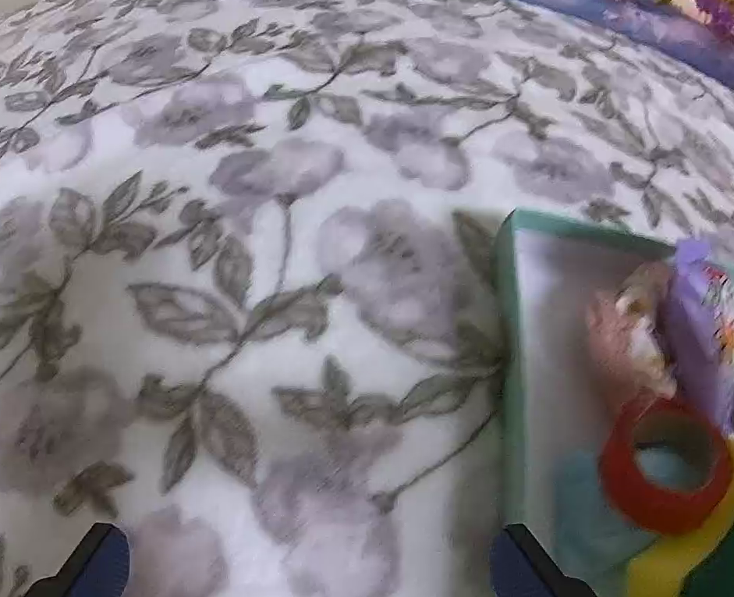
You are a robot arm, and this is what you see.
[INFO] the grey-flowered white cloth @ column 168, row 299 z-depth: 201 millimetres
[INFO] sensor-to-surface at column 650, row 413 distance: 158 millimetres
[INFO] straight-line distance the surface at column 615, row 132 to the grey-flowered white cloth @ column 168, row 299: 306 millimetres
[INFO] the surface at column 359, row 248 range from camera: 222 millimetres
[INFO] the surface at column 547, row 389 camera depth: 193 millimetres
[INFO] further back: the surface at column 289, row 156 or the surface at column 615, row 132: The surface at column 615, row 132
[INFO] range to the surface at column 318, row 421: 181 millimetres
